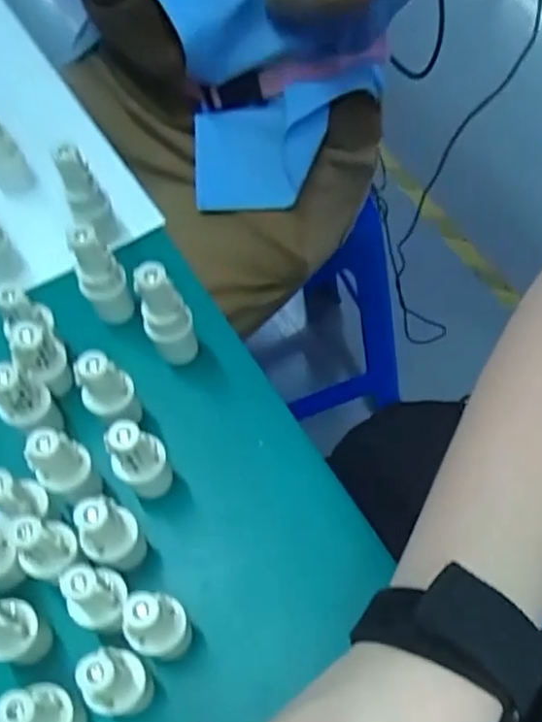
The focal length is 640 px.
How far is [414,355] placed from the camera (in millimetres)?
1087

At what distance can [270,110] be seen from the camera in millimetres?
686

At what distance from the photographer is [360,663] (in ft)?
0.587

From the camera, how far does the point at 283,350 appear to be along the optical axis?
1.233m

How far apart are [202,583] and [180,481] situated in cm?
5.5

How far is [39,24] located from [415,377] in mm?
662

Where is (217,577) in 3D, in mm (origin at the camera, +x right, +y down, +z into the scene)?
(-24, 101, 278)

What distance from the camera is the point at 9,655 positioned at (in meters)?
0.244

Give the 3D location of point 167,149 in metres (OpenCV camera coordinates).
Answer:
(-0.096, -0.192, 0.727)

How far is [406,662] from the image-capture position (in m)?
0.171

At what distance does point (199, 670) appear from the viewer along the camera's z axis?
25.2 cm

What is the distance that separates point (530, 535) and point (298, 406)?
2.601 ft

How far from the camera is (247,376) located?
1.127ft

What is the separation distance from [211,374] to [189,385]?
0.042ft

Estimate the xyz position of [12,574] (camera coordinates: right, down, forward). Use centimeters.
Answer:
(-10.9, 9.4, 27.1)

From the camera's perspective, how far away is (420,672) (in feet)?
0.547
